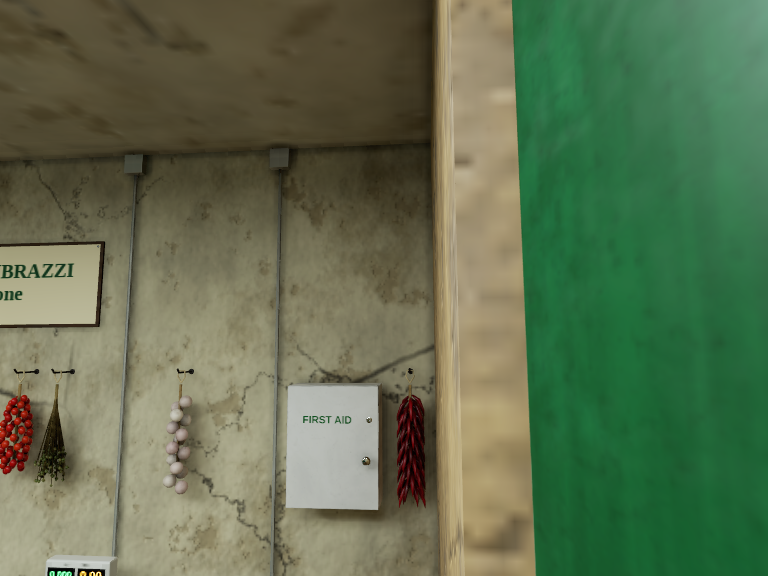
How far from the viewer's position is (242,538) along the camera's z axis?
1.979 meters

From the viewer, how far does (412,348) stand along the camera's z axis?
79.13 inches

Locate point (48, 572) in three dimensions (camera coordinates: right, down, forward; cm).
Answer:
(-125.9, 106.8, 180.1)

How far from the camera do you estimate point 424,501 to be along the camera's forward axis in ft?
6.029

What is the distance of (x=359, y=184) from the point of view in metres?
2.117

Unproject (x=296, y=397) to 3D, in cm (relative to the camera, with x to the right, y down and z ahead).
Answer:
(-34.3, 42.9, 187.9)

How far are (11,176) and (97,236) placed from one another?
54.6 centimetres

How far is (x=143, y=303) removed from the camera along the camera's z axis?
7.025 feet

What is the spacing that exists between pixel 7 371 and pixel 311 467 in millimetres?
1486

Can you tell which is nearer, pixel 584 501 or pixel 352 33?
pixel 584 501

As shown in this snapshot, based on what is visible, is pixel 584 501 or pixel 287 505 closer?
pixel 584 501

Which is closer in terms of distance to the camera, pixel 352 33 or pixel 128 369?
pixel 352 33

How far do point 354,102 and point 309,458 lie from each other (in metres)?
1.351

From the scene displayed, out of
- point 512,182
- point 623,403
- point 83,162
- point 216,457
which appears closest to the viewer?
point 623,403

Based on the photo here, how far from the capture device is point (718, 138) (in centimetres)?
19.1

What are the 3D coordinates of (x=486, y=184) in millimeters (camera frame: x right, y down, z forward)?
(93, -94, 436)

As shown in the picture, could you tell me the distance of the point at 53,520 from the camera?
2060 mm

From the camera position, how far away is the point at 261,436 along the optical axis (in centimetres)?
202.3

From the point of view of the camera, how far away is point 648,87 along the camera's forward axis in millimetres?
224

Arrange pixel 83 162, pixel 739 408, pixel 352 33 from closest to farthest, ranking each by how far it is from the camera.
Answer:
1. pixel 739 408
2. pixel 352 33
3. pixel 83 162

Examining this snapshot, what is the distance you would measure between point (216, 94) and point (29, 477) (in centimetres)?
182.9

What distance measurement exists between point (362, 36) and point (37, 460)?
219.3cm

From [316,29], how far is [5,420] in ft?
6.517
